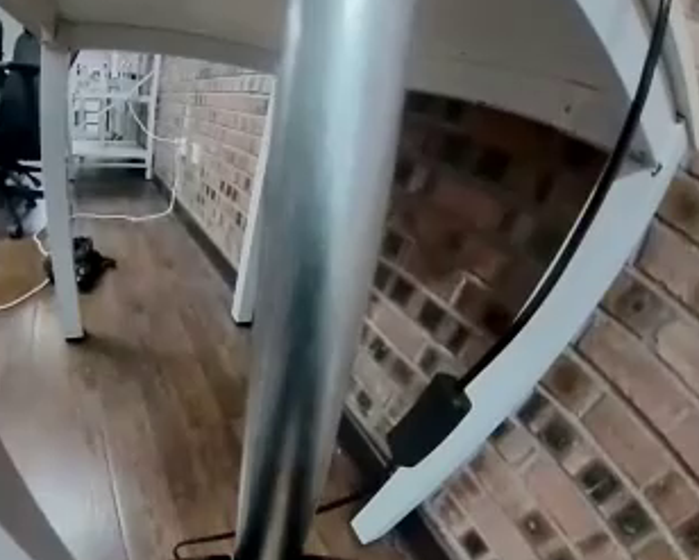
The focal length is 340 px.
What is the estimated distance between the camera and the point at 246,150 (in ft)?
3.726

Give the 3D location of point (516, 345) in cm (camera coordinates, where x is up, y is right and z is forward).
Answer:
(-6.3, 18.5, 37.4)

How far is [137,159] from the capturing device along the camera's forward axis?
7.858 ft

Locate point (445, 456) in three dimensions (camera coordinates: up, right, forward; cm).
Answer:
(-23.0, 14.2, 43.0)

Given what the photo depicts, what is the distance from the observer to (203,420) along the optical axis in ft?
2.129

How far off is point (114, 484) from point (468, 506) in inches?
24.75

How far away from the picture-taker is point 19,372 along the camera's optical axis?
1.808 feet

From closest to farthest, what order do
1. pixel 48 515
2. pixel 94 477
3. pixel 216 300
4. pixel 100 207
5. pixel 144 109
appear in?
pixel 48 515 < pixel 94 477 < pixel 216 300 < pixel 100 207 < pixel 144 109

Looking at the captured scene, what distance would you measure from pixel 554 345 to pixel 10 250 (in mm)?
1711

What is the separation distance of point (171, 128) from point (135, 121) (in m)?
1.415

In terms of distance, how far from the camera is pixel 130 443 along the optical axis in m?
0.525

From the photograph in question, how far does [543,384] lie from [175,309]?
38.85 inches

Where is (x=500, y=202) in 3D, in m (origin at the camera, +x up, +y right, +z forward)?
(0.114, 0.212, 0.504)

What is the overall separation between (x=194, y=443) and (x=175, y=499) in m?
0.138

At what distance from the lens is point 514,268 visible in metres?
0.485

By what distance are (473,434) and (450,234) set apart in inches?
11.89

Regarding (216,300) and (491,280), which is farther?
(216,300)

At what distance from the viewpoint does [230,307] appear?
111.9cm

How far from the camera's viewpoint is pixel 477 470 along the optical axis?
0.482 meters

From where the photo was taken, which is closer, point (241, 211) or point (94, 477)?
point (94, 477)

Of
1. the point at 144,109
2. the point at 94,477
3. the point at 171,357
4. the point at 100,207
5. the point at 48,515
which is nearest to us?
the point at 48,515

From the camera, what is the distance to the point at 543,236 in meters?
0.456

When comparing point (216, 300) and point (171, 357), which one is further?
point (216, 300)
